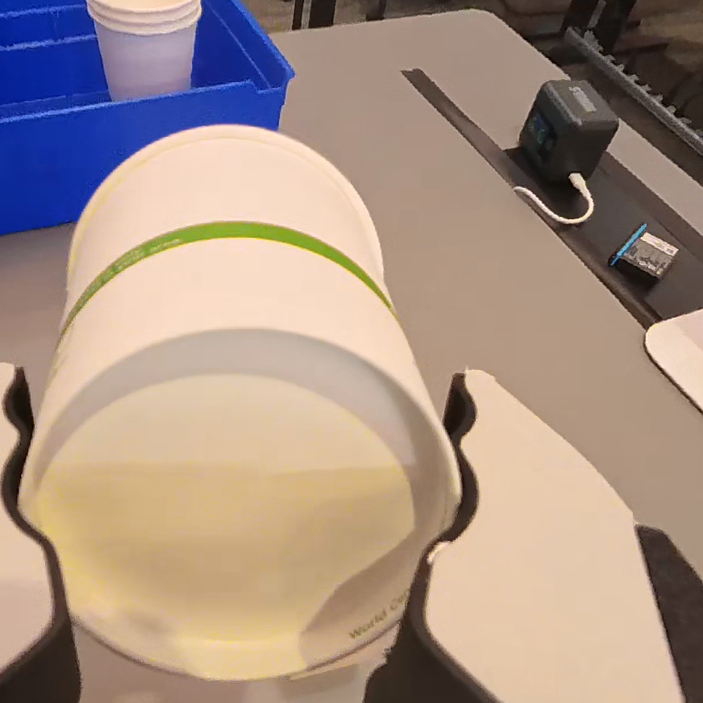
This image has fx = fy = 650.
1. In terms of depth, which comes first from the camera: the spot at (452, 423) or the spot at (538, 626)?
It looks like the spot at (538, 626) is nearer.
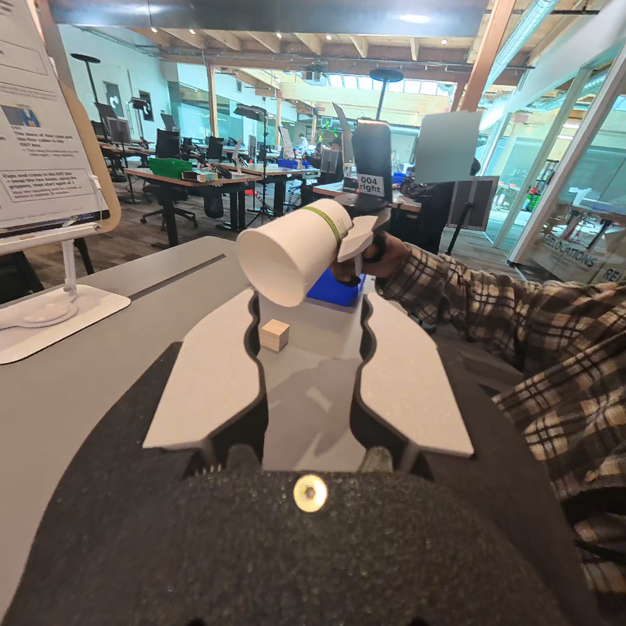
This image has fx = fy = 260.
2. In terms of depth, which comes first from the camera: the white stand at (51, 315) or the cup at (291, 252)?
It looks like the cup is nearer.
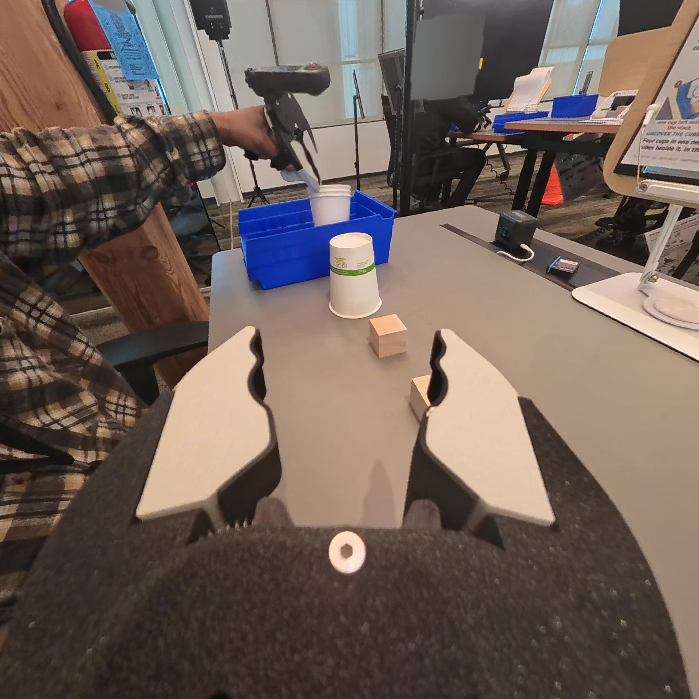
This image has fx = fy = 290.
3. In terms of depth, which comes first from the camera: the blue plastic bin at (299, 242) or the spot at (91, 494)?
It looks like the spot at (91, 494) is nearer.
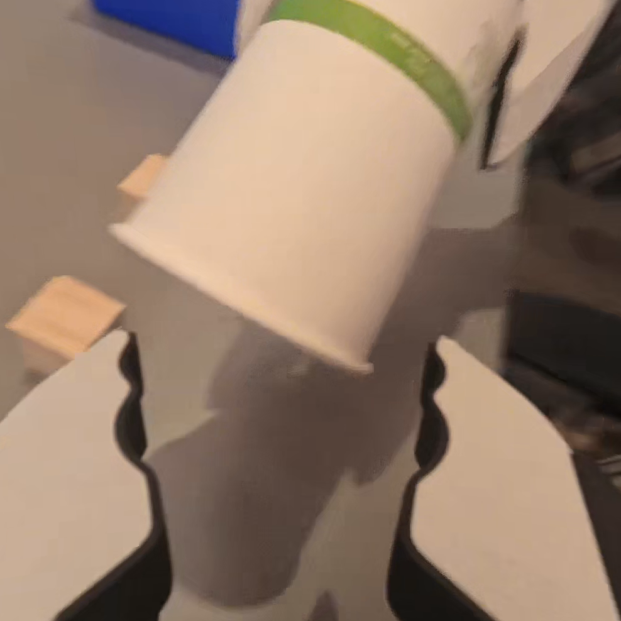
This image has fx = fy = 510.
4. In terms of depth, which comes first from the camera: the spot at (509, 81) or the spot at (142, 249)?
It looks like the spot at (142, 249) is nearer.
